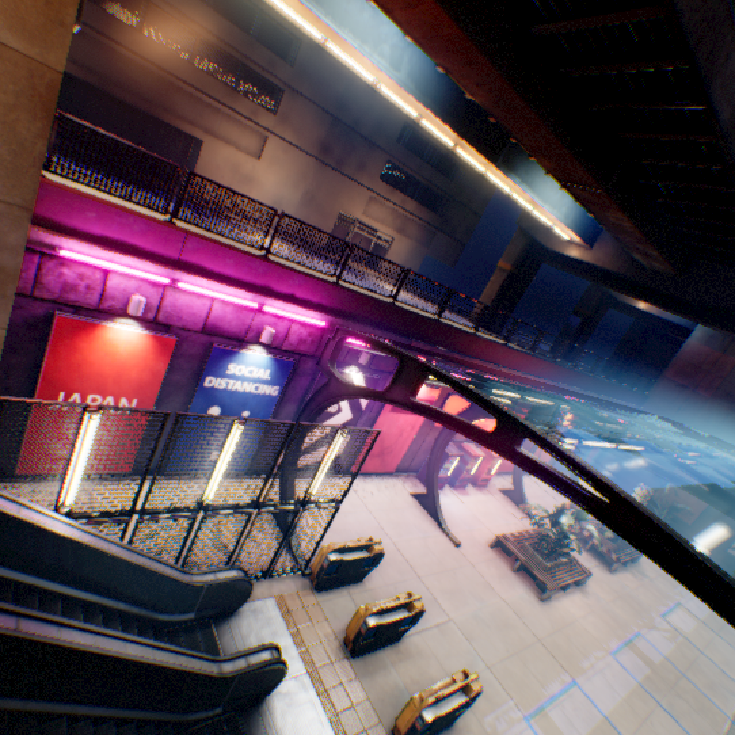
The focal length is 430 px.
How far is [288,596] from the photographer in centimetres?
1110

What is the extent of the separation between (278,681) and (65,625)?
4.87 metres

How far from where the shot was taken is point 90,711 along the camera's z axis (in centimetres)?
586

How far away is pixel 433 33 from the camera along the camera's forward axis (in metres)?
10.9

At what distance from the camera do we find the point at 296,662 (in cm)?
962

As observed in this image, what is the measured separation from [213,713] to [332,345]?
8.68m

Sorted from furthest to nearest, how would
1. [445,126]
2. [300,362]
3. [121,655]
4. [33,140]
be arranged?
1. [445,126]
2. [300,362]
3. [121,655]
4. [33,140]

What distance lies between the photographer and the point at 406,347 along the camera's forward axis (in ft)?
47.3

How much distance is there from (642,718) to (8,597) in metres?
16.7

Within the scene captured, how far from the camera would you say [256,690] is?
8.31 m

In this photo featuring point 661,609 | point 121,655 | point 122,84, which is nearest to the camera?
point 121,655

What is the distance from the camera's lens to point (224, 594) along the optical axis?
9461mm

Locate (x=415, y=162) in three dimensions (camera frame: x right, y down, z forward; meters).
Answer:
(3.98, -17.08, 36.29)

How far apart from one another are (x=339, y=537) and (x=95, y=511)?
8.20 metres

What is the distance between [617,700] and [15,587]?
16.1 metres

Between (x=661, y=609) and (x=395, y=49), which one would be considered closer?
(x=395, y=49)

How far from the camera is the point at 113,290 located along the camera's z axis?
31.4 feet

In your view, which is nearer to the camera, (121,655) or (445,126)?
(121,655)

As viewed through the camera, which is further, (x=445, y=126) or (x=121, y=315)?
(x=445, y=126)

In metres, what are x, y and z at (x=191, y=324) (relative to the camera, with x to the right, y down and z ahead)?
(-4.48, -1.09, 10.95)

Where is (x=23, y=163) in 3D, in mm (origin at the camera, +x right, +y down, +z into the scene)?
(-3733, -2217, 4619)

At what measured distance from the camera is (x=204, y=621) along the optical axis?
9.45m

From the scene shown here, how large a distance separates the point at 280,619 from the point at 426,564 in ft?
20.1
